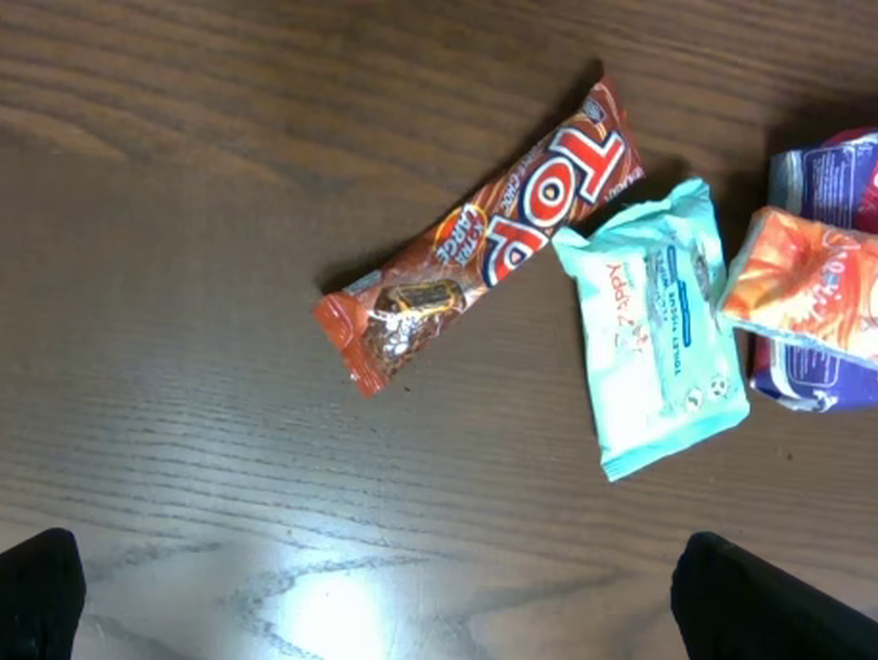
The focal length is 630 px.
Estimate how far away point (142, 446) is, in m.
0.30
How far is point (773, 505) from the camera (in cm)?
34.2
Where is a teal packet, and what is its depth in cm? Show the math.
Position in the image: (666, 382)
Edge pixels: (629, 209), (683, 450)
Size in pixels = √((683 - 629)² + (450 - 209)²) = 247 px
Real size ≈ 12.1 cm
Distance = focal length × real size / size in pixels = 630 × 12.1 / 247 = 30.9 cm
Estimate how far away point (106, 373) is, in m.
0.30
